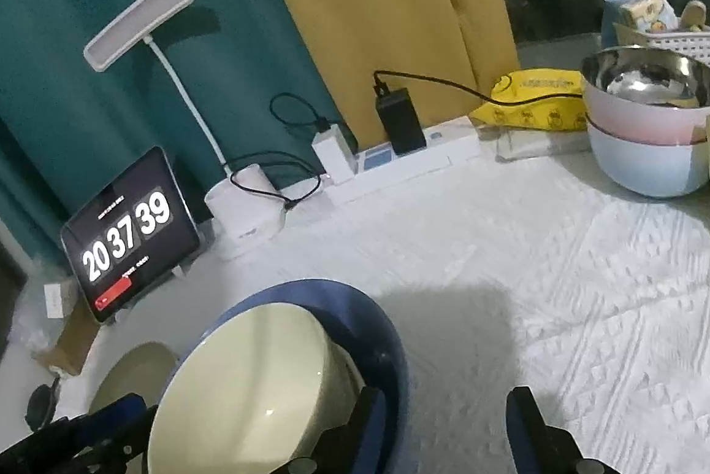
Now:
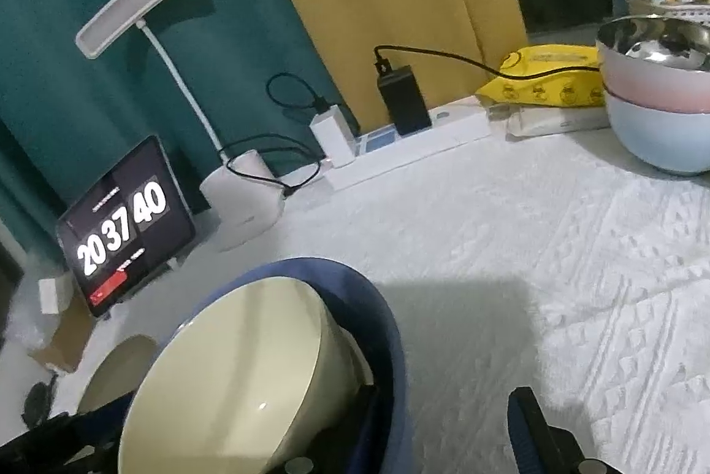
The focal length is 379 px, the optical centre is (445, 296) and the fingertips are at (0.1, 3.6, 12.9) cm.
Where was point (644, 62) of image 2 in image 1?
[622, 99]
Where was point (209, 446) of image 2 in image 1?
[226, 454]
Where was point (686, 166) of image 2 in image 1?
[660, 191]
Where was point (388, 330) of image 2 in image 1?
[389, 343]
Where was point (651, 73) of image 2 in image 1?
[629, 109]
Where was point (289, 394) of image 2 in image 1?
[296, 404]
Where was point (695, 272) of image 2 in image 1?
[663, 291]
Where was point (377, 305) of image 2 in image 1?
[379, 322]
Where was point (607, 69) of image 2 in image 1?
[589, 101]
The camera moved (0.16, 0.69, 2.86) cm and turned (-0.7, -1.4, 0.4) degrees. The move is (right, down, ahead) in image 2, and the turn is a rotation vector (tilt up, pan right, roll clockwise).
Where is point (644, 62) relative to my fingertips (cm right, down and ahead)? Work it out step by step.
Match in image 1: (622, 99)
Lens distortion: too large to triangulate
Estimated depth ≈ 16.8 cm
Right of the camera ≈ 11.7 cm
Down from the camera ≈ -13.7 cm
From the fingertips = (right, down, depth) − fingertips = (11.7, -13.7, 16.8) − (0.1, 3.6, 12.9) = (11.6, -17.3, 3.9) cm
Would closing now pinch that exact spot? no
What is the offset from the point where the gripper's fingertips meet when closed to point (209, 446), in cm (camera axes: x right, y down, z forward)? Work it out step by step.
Match in image 1: (226, 454)
Lens distortion: too large to triangulate
Estimated depth ≈ 15.4 cm
Right of the camera ≈ -12.0 cm
Down from the camera ≈ 7.6 cm
From the fingertips = (right, down, depth) − fingertips = (-12.0, 7.6, 15.4) − (0.1, 3.6, 12.9) = (-12.1, 4.0, 2.5) cm
Would closing now pinch that exact spot? no
